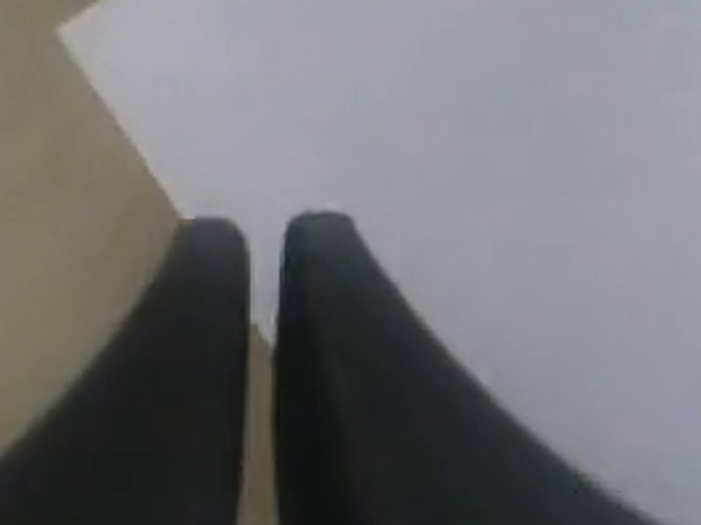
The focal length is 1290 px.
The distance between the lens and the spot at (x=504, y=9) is 6.4 inches.
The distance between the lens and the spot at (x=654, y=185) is 6.5 inches.
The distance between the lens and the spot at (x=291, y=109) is 6.1 inches.
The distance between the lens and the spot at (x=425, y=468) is 3.3 inches.
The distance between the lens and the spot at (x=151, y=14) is 6.0 inches.
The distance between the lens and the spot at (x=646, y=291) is 6.4 inches.
